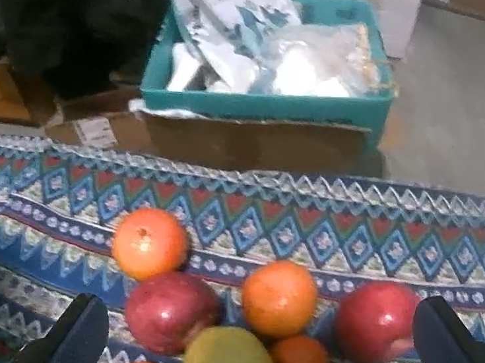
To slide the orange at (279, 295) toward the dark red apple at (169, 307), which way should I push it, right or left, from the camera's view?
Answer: Left
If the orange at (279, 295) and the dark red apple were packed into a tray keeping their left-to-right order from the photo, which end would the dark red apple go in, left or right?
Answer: Left
